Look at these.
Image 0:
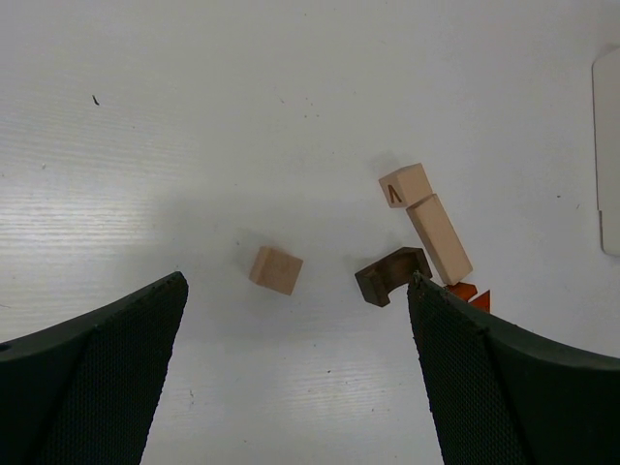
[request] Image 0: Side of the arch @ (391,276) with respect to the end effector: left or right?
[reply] right
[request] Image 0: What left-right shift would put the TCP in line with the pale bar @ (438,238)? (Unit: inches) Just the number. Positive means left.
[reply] -5.0
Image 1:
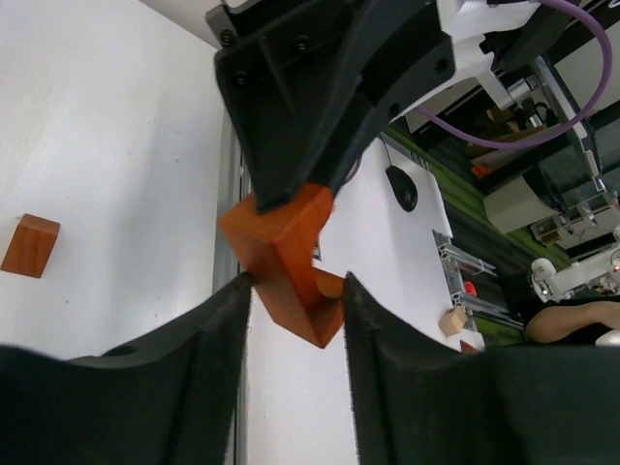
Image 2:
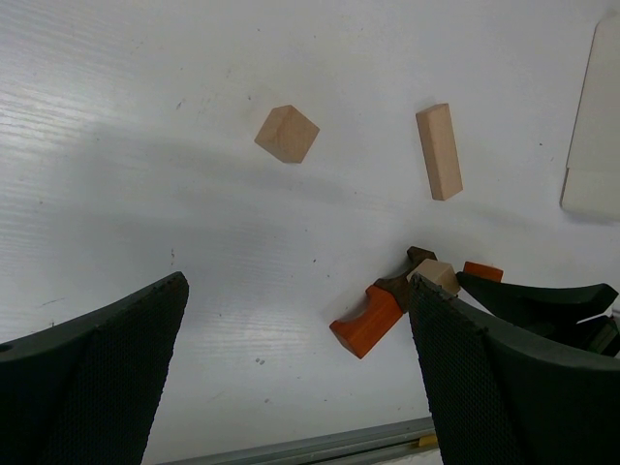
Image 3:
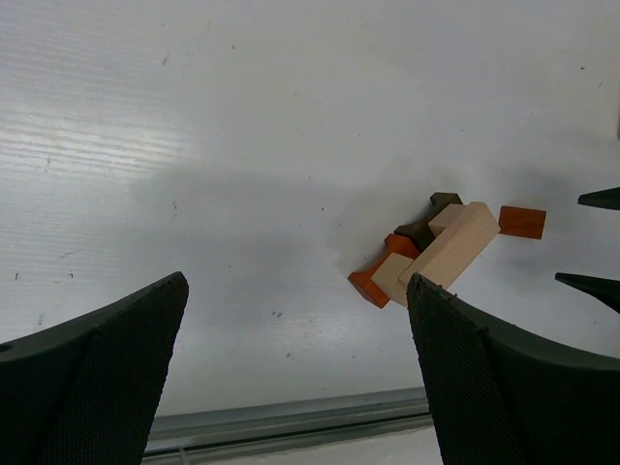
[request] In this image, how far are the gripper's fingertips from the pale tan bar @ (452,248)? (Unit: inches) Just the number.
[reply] 7.0
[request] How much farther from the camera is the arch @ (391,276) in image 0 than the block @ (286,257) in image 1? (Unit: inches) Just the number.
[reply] 8.8
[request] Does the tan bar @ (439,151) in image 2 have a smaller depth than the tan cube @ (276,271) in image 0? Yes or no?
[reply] no
